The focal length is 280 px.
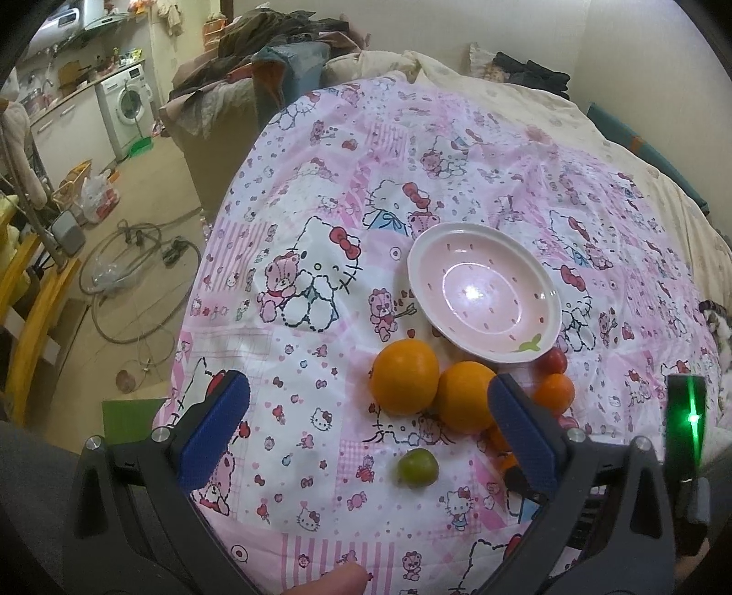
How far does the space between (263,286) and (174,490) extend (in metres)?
0.243

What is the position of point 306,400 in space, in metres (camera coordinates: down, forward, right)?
(0.085, 0.210, -0.049)

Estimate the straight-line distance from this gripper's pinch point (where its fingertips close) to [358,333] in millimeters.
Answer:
128

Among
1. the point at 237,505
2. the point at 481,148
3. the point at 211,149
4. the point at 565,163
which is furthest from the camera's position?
the point at 211,149

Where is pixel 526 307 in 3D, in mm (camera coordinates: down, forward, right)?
(17, 309, 197)

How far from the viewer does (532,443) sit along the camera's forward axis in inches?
2.64

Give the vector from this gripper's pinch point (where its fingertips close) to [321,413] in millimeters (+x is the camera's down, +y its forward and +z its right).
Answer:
(60, 76, -36)

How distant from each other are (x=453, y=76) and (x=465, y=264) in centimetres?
81.7

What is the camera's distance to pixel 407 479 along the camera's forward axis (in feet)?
0.577

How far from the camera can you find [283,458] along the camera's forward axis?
0.178 metres

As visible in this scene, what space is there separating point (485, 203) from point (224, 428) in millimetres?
437

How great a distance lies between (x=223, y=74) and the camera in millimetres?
526

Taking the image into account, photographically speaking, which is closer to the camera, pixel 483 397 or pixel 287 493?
pixel 287 493

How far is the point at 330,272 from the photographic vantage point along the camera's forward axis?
282mm

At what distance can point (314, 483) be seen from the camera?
171 mm

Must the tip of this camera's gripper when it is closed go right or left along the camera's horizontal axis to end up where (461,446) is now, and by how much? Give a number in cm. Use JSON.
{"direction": "right", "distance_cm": 8.1}

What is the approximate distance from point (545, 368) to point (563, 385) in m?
0.032

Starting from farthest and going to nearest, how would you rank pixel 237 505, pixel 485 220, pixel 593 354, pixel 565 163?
pixel 565 163 → pixel 485 220 → pixel 593 354 → pixel 237 505

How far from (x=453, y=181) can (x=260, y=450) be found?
1.487 ft

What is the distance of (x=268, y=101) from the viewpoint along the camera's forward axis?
1.284 ft

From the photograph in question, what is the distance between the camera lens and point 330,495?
167 mm

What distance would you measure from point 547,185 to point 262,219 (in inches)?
21.66

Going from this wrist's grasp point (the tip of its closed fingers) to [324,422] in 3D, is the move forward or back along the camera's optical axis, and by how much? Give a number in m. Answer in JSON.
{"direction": "forward", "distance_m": 0.072}

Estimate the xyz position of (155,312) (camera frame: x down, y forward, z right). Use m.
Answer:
(0.066, 0.783, -0.746)

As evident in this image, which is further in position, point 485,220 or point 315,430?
point 485,220

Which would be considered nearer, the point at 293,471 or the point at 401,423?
the point at 293,471

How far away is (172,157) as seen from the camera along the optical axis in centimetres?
143.6
